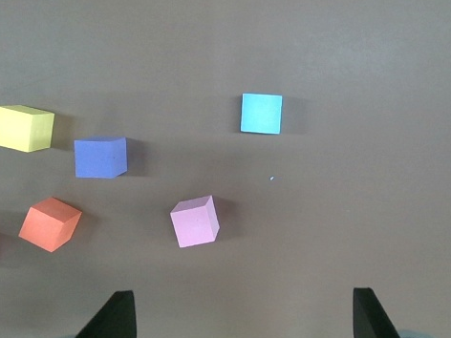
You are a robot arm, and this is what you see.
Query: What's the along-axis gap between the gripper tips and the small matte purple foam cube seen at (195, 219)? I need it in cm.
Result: Around 42.0 centimeters to go.
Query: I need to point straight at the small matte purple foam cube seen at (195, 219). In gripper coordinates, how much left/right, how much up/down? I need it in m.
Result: The gripper should go 0.102 meters left and 0.082 meters down.
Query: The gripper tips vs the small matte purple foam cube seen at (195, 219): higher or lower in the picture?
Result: In the picture, the gripper tips appear lower than the small matte purple foam cube seen at (195, 219).
